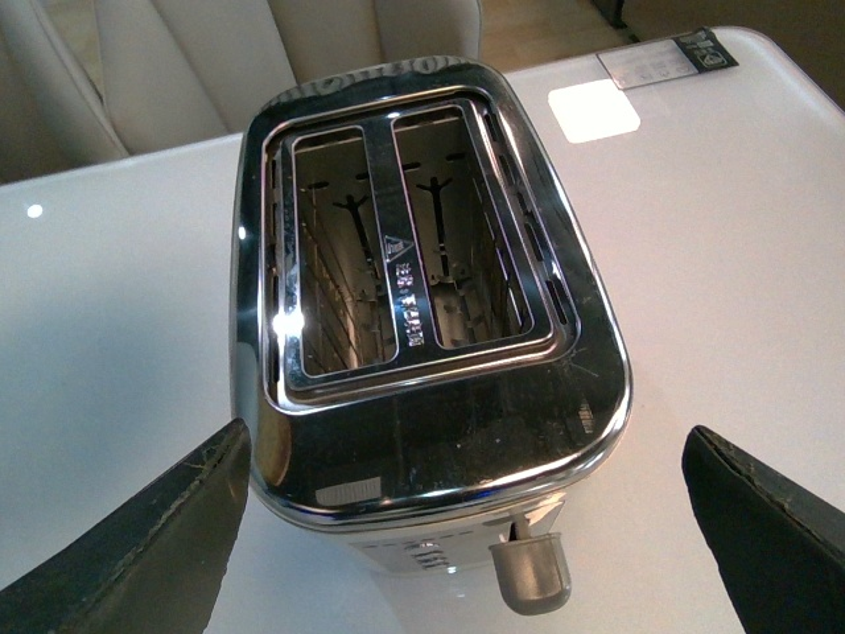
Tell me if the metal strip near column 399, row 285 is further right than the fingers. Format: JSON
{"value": false}
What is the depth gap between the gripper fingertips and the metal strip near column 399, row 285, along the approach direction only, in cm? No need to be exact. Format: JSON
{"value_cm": 12}
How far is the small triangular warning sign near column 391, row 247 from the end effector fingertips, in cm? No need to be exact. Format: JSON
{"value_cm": 14}
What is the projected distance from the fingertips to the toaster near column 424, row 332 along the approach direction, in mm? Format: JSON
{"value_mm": 97}
